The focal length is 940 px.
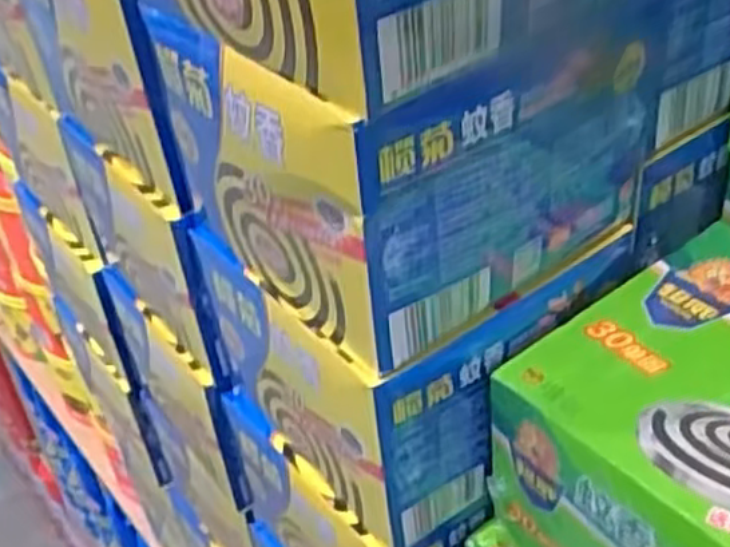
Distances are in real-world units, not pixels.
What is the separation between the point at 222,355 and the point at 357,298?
0.569ft

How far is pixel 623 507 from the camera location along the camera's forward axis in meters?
0.321

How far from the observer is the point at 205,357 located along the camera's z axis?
0.489 metres

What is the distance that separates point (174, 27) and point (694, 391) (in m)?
0.232

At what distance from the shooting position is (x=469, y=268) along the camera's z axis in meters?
0.329

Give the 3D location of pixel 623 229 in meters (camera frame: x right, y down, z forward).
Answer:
(0.106, -0.018, 0.391)

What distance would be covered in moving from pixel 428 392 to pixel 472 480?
7.1 centimetres

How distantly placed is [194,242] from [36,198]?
264mm

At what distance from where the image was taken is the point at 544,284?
36.6 cm

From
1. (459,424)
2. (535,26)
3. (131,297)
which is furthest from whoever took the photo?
(131,297)

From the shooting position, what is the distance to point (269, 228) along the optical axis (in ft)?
1.147

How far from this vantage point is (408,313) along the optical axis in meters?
0.324

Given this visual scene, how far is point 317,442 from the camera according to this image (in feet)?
1.322

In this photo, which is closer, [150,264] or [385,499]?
[385,499]

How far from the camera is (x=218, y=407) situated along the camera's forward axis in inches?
19.29

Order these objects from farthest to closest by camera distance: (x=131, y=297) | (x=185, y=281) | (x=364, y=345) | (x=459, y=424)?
(x=131, y=297) > (x=185, y=281) > (x=459, y=424) > (x=364, y=345)

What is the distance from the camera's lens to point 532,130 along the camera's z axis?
0.313 m

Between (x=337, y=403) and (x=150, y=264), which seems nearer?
(x=337, y=403)

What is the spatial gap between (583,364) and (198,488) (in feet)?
1.080

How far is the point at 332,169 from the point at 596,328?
5.43 inches

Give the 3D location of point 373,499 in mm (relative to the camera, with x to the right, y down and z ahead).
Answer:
(4, 92, 381)

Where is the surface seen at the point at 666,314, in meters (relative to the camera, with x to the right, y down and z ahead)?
(0.119, 0.016, 0.373)

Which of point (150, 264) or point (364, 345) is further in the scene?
point (150, 264)
